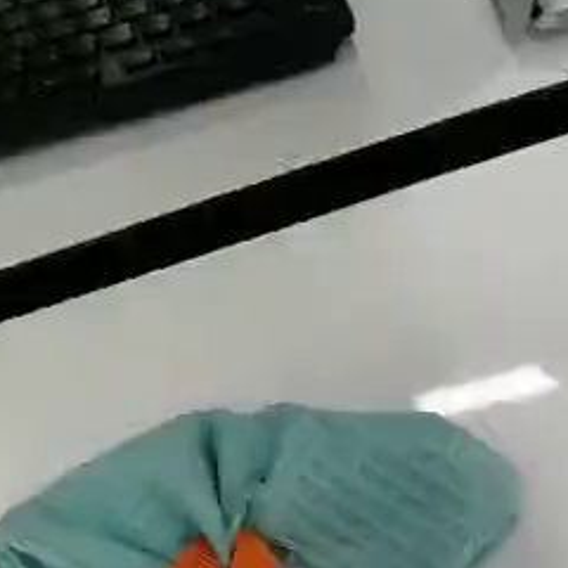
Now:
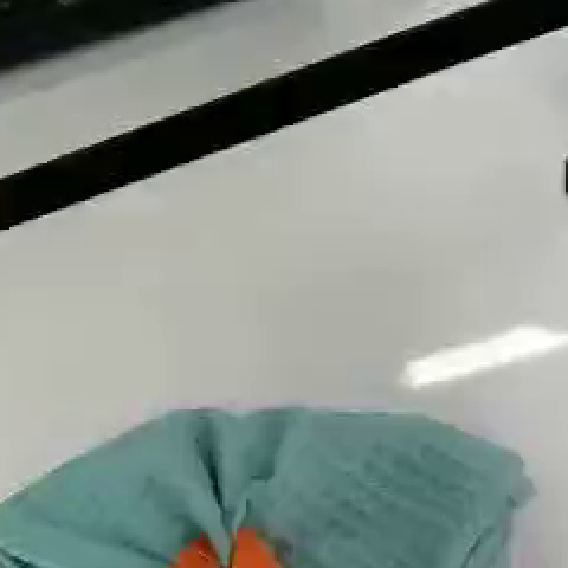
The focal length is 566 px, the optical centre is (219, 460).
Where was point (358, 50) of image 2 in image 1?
[409, 135]
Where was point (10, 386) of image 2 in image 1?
[44, 478]
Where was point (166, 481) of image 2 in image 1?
moved
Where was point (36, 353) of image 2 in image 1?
[72, 443]
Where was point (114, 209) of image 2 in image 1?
[155, 292]
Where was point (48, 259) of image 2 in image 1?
[86, 342]
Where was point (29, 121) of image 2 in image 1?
[68, 198]
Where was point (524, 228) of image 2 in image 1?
out of view
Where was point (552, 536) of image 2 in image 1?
out of view
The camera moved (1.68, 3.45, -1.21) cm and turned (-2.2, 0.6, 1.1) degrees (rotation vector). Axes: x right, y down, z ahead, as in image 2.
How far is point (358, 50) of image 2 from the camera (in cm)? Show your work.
Same point in image 1: (409, 135)
Lens distortion: small
Corrected for the turn = (409, 135) rotated by (2.2, -0.6, -1.1) degrees = (400, 103)
Disparity in y = 103 − 50 = 53 px
Pixels from centre = 103 − 460 = -357 px
Depth = (focal length × move down − pixels from centre × move ahead) / disparity = (566 × 3.45 − (-357) × (-1.21)) / 53 = (1952.7 − 431.97) / 53 = 1520.73 / 53 = 28.7 cm
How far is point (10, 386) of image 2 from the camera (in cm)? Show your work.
Same point in image 1: (44, 478)
Lens distortion: small
Corrected for the turn = (44, 478) rotated by (2.2, -0.6, -1.1) degrees = (38, 460)
Disparity in y = 460 − 386 = 74 px
Pixels from centre = 460 − 460 = 0 px
Depth = (focal length × move down − pixels from centre × move ahead) / disparity = (566 × 3.45 − 0 × (-1.21)) / 74 = (1952.7 − 0) / 74 = 1952.7 / 74 = 26.4 cm
